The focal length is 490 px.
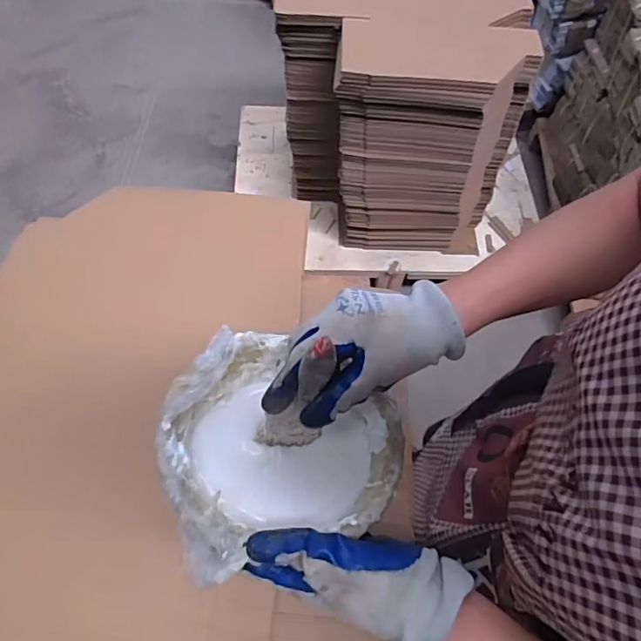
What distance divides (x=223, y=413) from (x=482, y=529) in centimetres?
28.8

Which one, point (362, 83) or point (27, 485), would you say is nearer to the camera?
point (27, 485)

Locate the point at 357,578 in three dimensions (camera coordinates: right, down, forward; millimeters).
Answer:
(24, 168, 319)

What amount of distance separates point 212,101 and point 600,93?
4.836 feet

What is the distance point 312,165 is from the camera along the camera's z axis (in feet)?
4.85

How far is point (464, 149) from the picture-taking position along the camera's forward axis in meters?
1.18

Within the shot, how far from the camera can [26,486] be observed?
580mm

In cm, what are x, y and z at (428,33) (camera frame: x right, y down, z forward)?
(25.1, -67.0, 114.9)

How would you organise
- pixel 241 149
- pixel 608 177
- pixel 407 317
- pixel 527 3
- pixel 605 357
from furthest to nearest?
pixel 241 149 > pixel 608 177 > pixel 527 3 > pixel 407 317 > pixel 605 357

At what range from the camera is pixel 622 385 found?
0.843 ft

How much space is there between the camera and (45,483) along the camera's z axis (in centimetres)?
58.3

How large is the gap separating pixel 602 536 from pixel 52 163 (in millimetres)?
2097

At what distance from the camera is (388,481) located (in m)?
0.38

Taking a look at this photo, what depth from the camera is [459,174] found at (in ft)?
4.08

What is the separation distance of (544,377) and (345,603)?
338 millimetres

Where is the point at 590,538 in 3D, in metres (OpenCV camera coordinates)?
(0.137, 0.111, 0.250)

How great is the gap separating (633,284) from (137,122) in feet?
6.93

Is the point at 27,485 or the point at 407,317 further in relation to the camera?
the point at 27,485

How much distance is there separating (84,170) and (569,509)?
6.484 ft

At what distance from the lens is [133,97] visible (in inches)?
81.64

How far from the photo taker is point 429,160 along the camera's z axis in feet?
4.00

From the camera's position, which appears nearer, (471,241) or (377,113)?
(377,113)

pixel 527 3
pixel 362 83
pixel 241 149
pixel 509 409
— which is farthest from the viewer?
pixel 241 149
